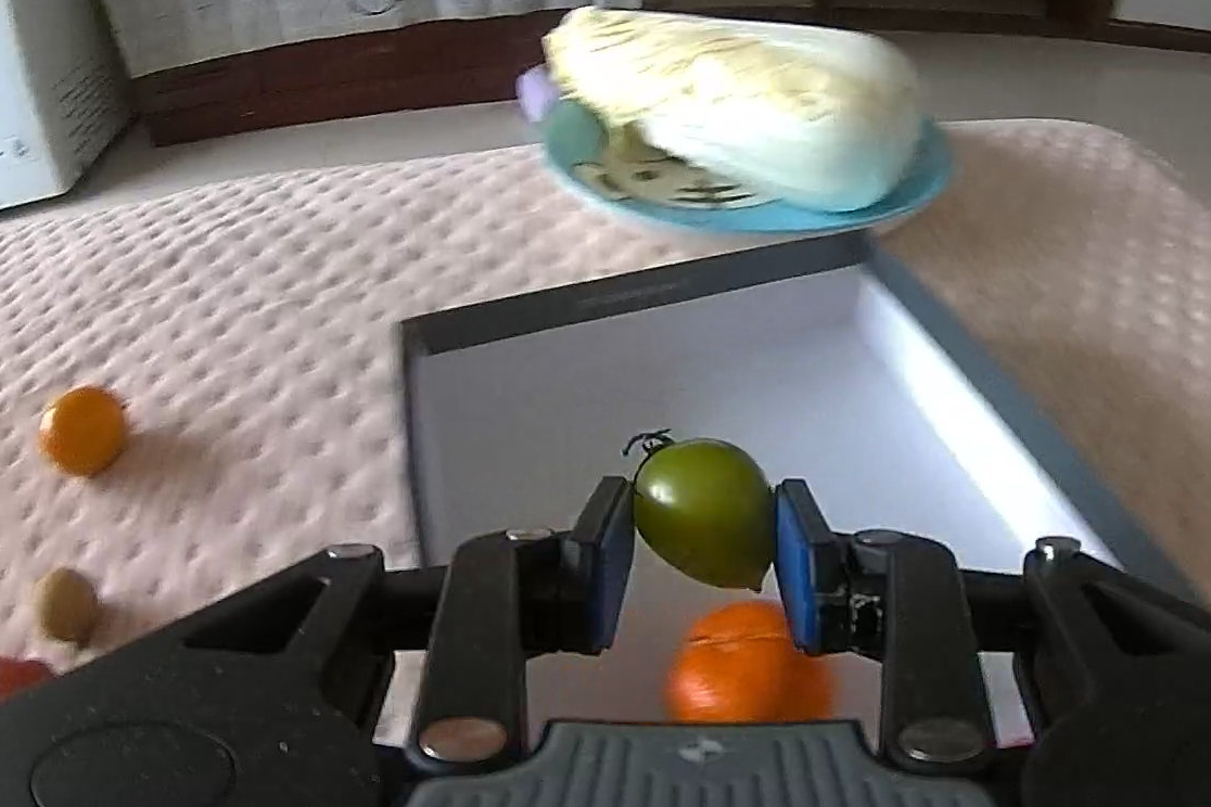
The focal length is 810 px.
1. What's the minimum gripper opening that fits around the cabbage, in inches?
around 2.9 inches
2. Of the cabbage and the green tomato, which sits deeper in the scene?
the cabbage
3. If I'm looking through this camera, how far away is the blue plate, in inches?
around 16.1 inches
